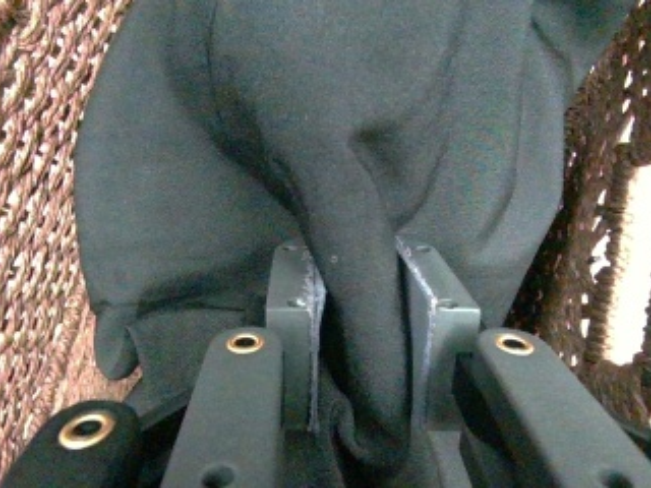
the black cloth at (361, 306) or the point at (51, 283) nearer to camera
Options: the point at (51, 283) | the black cloth at (361, 306)
the black cloth at (361, 306)
Straight-line distance, the black cloth at (361, 306) to the point at (173, 228)?
Options: 100 mm | 65 mm | 42 mm
42 mm
Along the viewing direction, how far away is the point at (556, 267)?
Options: 215 mm | 114 mm
215 mm
What depth does the camera see the point at (586, 362) at?
Options: 1516 mm | 356 mm | 735 mm | 173 mm
173 mm
Quick one: the point at (570, 362) or the point at (446, 375), which is farther out from the camera?
Options: the point at (446, 375) | the point at (570, 362)
the point at (570, 362)
is the point at (53, 139) closer than 440 mm to the camera
Options: No | Yes
Yes
Compute the depth of the point at (173, 228) in camera coordinates.
Options: 92 mm | 151 mm
92 mm
